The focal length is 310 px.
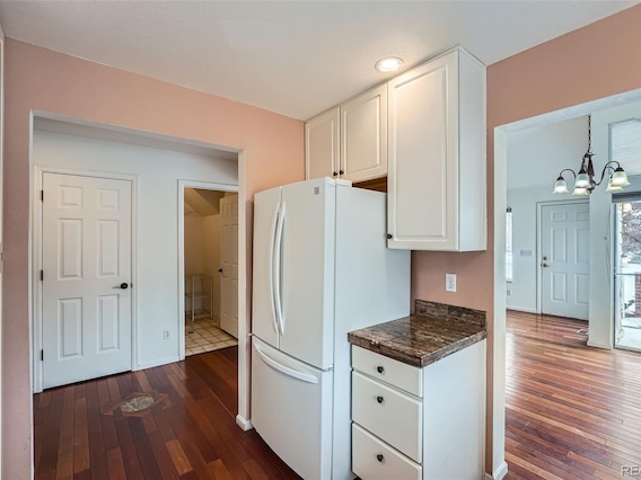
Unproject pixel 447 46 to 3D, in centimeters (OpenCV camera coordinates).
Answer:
(67, -102, 163)

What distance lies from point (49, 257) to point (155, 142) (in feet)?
4.86

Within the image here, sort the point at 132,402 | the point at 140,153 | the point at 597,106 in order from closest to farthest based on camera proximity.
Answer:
the point at 597,106
the point at 132,402
the point at 140,153

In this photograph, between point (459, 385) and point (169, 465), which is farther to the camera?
point (169, 465)

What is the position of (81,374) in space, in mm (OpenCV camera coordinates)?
(-2359, 1338, 3220)

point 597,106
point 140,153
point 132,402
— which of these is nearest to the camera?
point 597,106

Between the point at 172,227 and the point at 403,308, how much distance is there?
9.32 feet

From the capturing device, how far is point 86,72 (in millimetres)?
1842

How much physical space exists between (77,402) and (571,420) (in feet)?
13.4

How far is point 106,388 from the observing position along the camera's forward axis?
3.08 meters

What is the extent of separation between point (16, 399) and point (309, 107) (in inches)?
97.1

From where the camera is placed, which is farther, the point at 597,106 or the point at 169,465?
the point at 169,465

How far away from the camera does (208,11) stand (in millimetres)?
1423

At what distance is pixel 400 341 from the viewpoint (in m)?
1.63

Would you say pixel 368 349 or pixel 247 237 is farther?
pixel 247 237

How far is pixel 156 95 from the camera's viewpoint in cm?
204

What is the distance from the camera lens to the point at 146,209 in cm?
355

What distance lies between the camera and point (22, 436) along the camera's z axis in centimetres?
168

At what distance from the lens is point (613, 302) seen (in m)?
3.89

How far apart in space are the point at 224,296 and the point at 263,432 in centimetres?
294

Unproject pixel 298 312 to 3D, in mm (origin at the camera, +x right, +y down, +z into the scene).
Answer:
(-126, 432, 1873)

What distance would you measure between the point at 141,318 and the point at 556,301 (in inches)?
258

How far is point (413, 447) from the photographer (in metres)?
1.46
